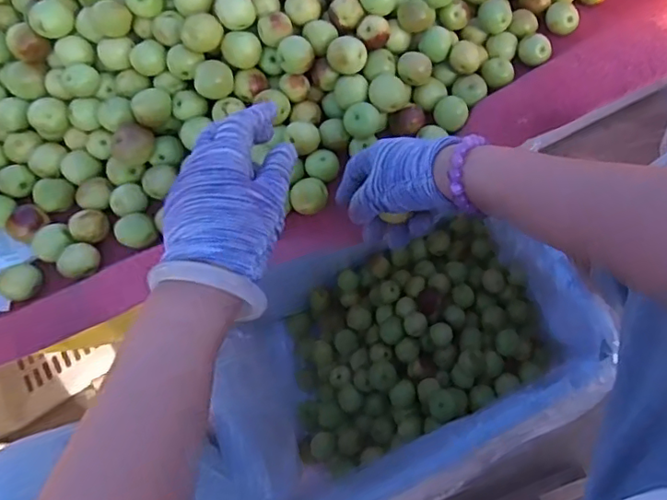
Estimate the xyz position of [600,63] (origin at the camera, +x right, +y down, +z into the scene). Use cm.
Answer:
(25.9, -18.1, 47.7)

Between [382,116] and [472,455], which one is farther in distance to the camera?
[472,455]

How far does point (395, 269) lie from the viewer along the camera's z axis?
770 millimetres

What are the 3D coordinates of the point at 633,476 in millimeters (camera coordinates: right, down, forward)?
(220, 165, 392)

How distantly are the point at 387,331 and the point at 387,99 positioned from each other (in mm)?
340

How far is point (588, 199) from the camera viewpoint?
0.313m

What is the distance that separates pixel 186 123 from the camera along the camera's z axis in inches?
21.55

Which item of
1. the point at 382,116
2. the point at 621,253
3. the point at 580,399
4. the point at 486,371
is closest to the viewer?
the point at 621,253

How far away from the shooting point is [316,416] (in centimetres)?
76.5

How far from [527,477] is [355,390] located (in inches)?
10.25

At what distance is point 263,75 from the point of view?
53.6 cm

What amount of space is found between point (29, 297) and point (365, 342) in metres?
0.382

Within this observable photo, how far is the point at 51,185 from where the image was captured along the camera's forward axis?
58.1 centimetres

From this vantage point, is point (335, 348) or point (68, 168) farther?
point (335, 348)

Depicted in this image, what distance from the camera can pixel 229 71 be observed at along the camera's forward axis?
52.4 cm

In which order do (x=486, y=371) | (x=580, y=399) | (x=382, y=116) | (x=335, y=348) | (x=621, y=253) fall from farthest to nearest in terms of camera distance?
1. (x=335, y=348)
2. (x=486, y=371)
3. (x=580, y=399)
4. (x=382, y=116)
5. (x=621, y=253)

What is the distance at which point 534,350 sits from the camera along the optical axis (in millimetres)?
712

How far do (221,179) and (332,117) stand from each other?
0.646ft

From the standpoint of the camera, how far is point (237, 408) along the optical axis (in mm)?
645

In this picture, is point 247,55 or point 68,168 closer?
point 247,55

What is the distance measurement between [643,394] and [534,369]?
32.2 centimetres

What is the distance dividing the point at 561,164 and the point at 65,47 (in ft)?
1.579

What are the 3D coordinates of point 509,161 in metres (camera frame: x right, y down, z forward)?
(0.118, -0.058, 0.345)
